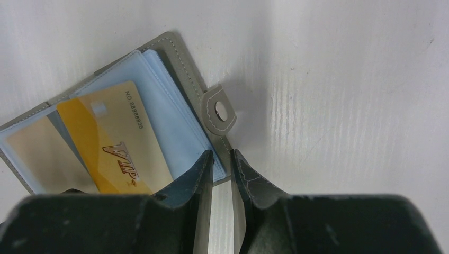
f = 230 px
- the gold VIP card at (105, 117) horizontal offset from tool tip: Left 75 mm
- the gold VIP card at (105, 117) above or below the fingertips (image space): Above
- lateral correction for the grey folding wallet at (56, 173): Left
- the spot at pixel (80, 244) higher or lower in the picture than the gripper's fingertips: Lower
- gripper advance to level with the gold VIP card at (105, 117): 17 mm
